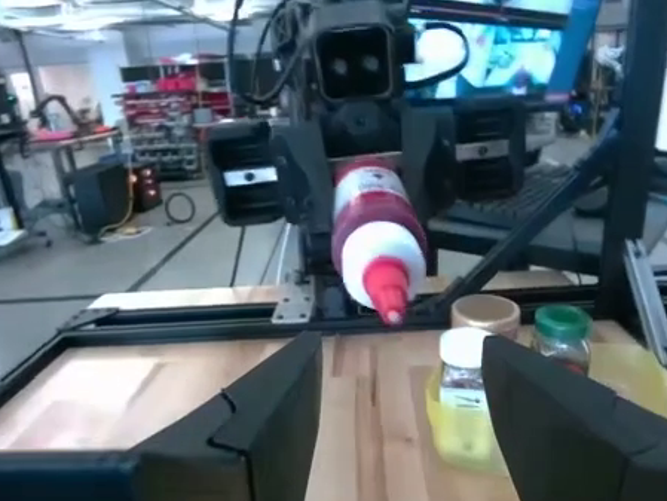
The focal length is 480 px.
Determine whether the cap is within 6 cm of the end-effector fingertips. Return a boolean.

True

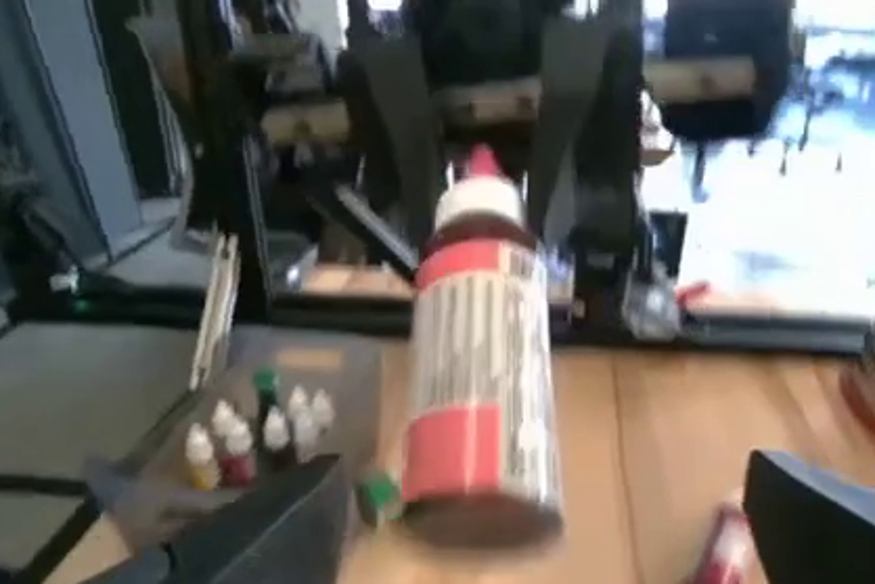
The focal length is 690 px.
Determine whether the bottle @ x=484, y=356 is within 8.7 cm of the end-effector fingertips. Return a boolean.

True

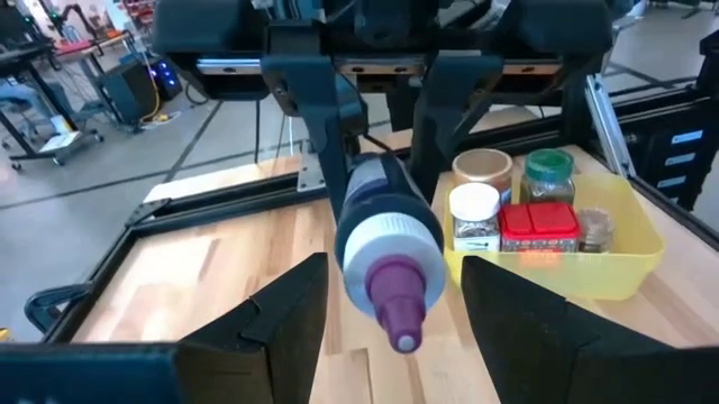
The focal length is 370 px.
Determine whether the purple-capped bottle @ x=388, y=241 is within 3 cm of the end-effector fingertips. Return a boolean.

True

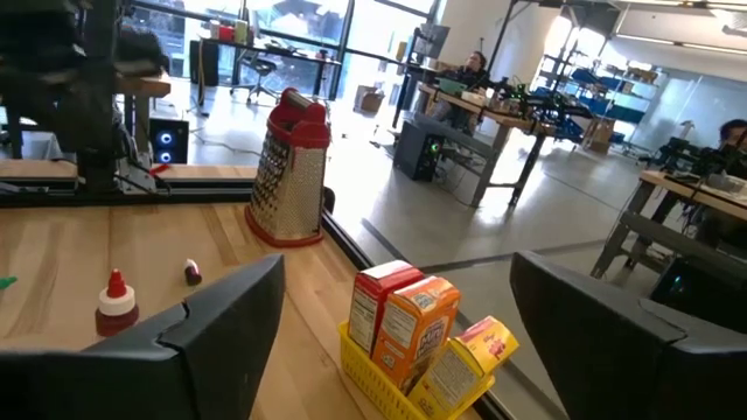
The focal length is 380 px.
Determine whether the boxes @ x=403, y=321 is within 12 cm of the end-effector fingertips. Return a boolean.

False

